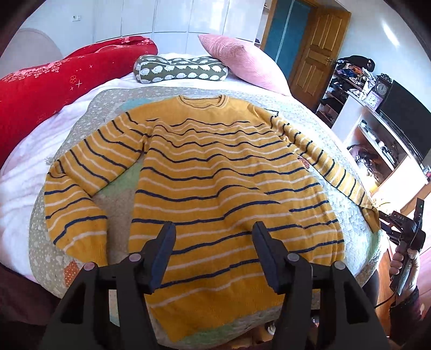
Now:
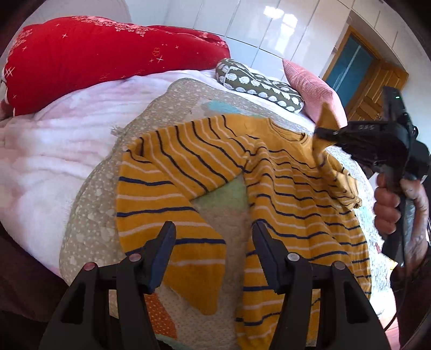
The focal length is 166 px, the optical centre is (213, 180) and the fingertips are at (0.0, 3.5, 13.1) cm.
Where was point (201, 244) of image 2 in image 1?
[85, 221]
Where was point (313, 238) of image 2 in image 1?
[221, 194]
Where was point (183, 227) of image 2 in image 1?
[76, 213]
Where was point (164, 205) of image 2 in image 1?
[69, 201]
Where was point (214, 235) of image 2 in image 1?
[97, 213]
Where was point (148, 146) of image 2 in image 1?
[66, 163]
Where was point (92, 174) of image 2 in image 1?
[37, 199]
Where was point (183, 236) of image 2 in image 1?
[75, 219]
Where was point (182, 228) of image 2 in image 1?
[75, 213]
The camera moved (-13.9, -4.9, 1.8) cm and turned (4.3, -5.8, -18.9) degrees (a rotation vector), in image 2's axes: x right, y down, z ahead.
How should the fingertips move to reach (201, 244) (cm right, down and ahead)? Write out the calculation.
In image 1: (85, 221)
Lens distortion: too large to triangulate
Estimated depth ≈ 14.8 cm
Right of the camera ≈ -1.1 cm
Down from the camera ≈ 6.0 cm
From the fingertips = (right, down, depth) - fingertips = (-1.1, 6.0, 14.8) - (0.0, 3.5, 13.1) = (-1.1, 2.5, 1.7) cm
Between the fingers? no
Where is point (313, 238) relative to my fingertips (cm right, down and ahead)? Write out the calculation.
In image 1: (221, 194)
Lens distortion: too large to triangulate
Estimated depth ≈ 22.4 cm
Right of the camera ≈ 16.4 cm
Down from the camera ≈ 9.4 cm
From the fingertips = (right, down, depth) - fingertips = (16.4, 9.4, 22.4) - (0.0, 3.5, 13.1) = (16.4, 5.9, 9.3) cm
Between the fingers? no
